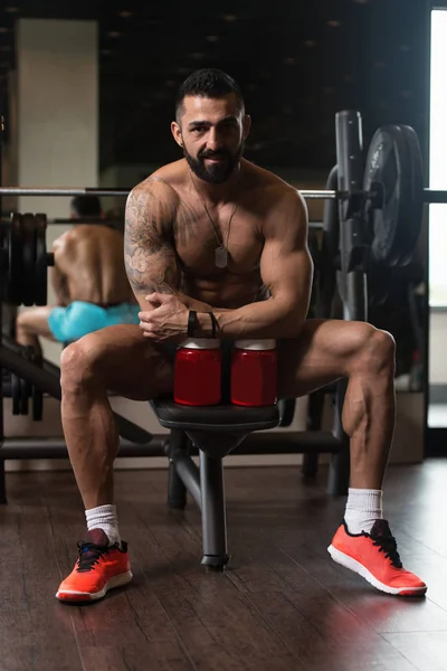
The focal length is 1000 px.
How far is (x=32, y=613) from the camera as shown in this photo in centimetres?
223

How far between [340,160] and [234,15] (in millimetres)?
1294

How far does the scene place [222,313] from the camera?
2.49 meters

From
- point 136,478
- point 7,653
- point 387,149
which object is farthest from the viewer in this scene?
point 136,478

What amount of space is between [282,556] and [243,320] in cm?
71

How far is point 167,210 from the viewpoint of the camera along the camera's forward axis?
2.56 metres

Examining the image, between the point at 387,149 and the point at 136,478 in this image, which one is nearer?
the point at 387,149

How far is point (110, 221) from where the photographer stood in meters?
4.33

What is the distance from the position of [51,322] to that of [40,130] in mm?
842

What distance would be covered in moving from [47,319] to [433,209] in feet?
5.88

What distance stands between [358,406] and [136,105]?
7.69 feet

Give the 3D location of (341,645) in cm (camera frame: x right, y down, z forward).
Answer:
(24, 63, 202)

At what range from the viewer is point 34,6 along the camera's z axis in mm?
4324

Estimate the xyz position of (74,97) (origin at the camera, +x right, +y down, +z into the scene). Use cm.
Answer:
(-65, -103, 434)

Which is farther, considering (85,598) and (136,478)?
(136,478)

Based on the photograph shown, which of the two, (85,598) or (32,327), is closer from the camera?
(85,598)

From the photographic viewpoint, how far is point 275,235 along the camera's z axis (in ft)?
8.44

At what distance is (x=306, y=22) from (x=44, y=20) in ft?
3.83

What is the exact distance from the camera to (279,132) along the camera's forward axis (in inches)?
177

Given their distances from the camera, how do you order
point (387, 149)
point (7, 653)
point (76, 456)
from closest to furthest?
point (7, 653)
point (76, 456)
point (387, 149)

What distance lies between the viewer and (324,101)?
14.9 ft

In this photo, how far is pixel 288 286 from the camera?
8.30ft

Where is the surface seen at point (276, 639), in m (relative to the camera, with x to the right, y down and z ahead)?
(0.11, 0.62, 2.05)
